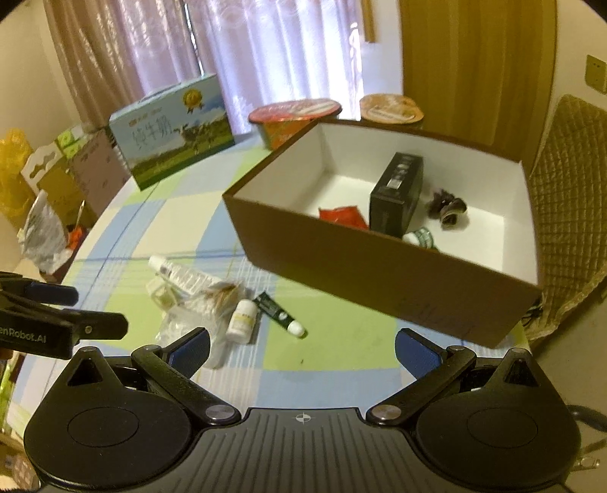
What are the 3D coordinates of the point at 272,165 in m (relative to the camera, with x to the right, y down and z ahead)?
(-0.040, -0.130, 0.366)

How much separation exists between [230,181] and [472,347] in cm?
51.1

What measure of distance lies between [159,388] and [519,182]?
434mm

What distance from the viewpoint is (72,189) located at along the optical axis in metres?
0.92

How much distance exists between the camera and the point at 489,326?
227 millimetres

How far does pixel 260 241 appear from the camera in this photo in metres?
0.33

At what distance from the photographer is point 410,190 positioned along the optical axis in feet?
1.07

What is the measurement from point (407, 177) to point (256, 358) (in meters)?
0.29

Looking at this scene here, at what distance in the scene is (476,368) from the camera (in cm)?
7.5

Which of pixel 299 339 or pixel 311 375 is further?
pixel 299 339

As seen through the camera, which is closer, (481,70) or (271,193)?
(271,193)

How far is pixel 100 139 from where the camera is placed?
1080mm

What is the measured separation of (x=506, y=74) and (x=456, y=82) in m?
0.17

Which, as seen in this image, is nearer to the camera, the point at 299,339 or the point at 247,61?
the point at 299,339

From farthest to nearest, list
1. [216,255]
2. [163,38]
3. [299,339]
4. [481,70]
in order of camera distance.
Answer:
1. [163,38]
2. [481,70]
3. [216,255]
4. [299,339]

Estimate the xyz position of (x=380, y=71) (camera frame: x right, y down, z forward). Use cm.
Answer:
(27.0, -65.6, 78.7)

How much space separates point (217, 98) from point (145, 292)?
1.519 ft

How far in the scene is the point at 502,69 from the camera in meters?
0.47

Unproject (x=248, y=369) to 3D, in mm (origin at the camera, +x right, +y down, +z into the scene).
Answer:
(-58, 116, 288)

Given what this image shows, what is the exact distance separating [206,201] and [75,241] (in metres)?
0.86

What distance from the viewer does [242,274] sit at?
0.38 meters

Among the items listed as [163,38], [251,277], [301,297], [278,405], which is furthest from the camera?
[163,38]

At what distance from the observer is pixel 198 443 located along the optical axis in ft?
0.15
